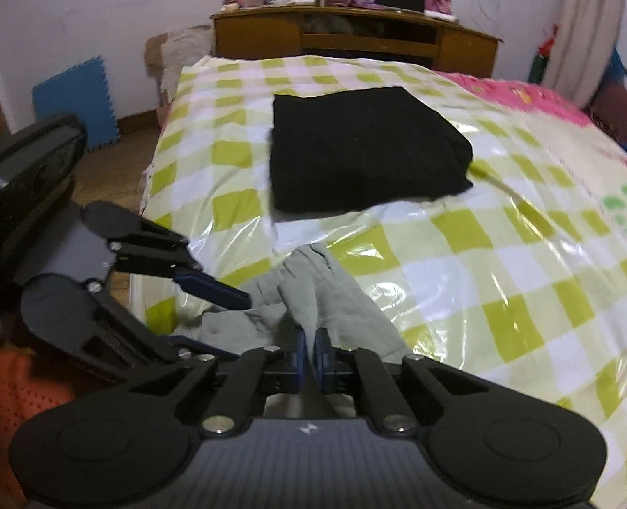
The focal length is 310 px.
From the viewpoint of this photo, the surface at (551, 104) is 719 millimetres away.
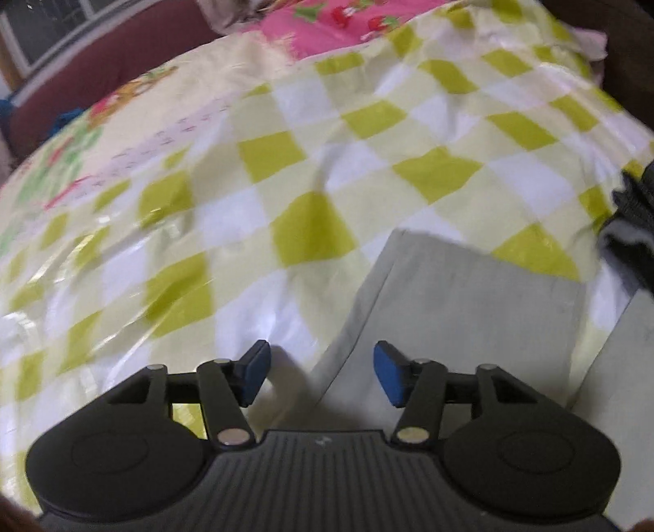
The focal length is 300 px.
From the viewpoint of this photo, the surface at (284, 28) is 445 millimetres away.
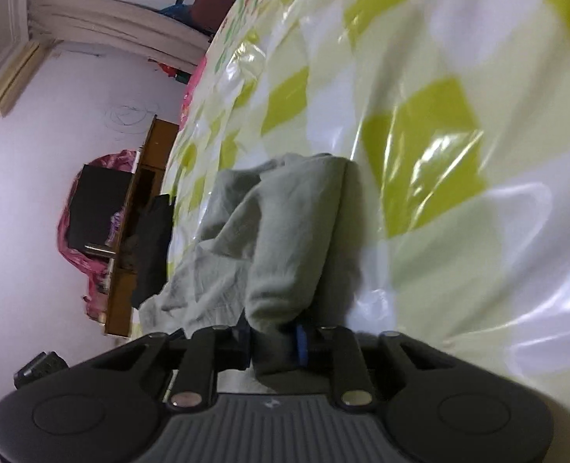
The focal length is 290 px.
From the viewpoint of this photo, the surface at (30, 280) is 1338 millimetres away.
